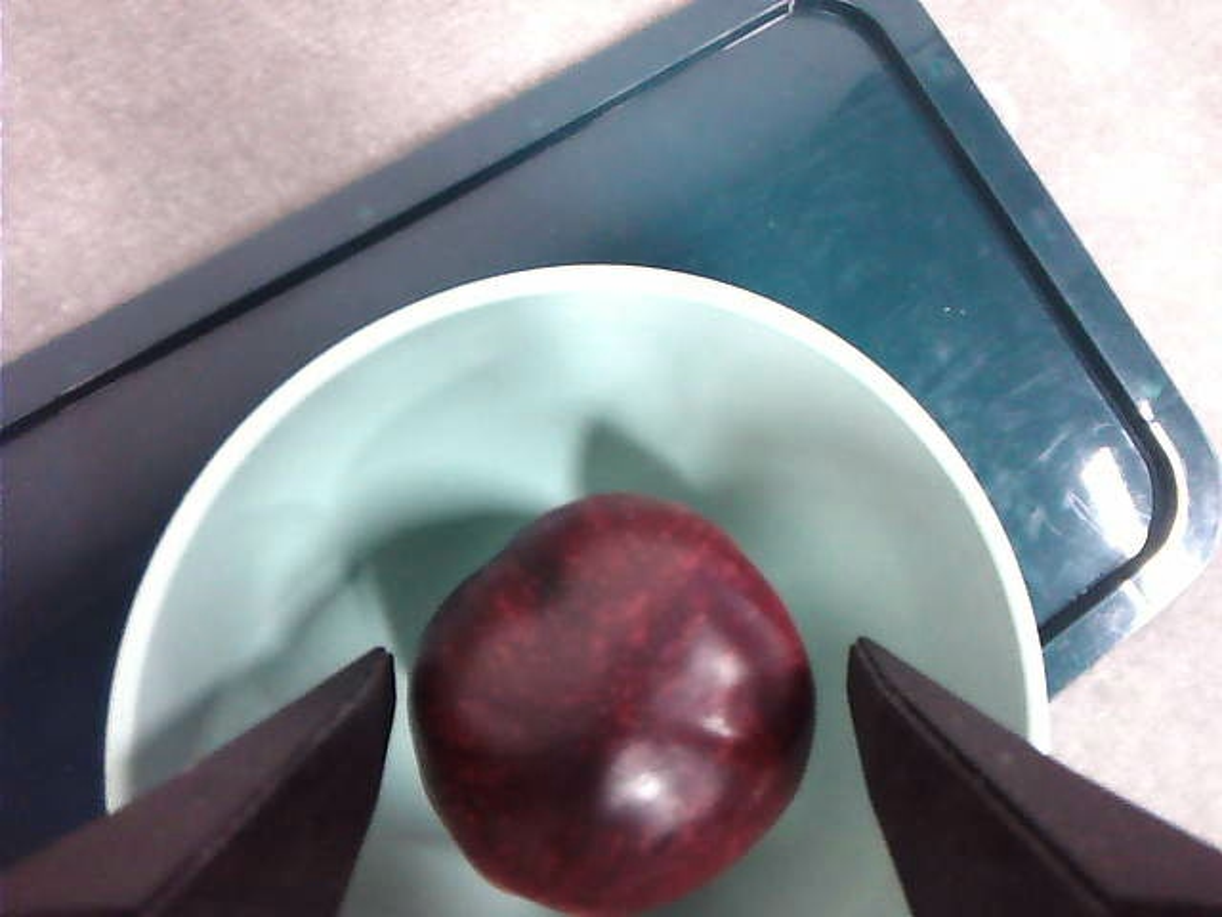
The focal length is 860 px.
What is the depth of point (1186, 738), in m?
0.191
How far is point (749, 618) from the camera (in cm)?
11.7
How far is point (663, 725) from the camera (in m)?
0.107
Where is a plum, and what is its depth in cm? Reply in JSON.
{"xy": [611, 700], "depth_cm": 10.7}
